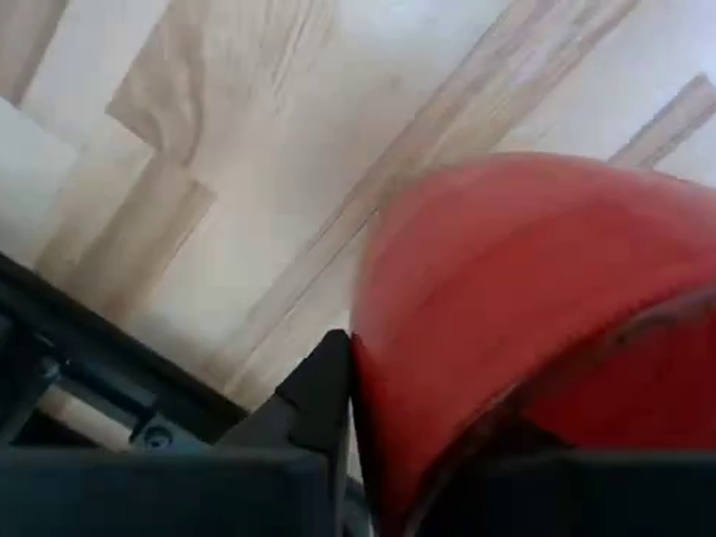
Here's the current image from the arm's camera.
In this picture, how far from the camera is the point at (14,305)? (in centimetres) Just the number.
14.9
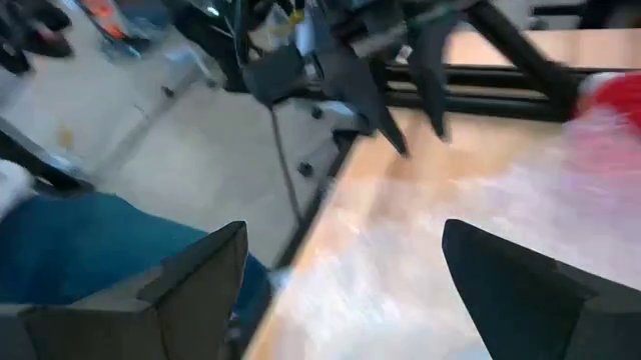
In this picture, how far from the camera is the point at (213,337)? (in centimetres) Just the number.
7.9
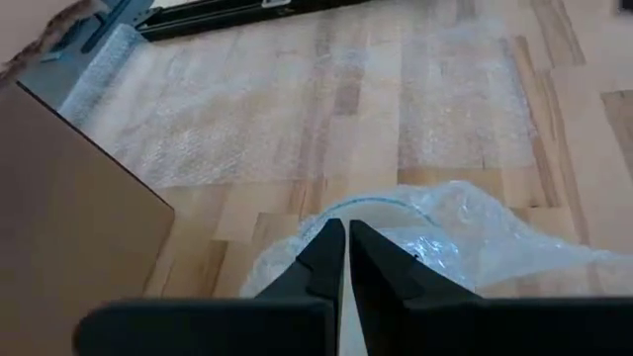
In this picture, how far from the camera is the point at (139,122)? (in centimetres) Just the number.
46.7
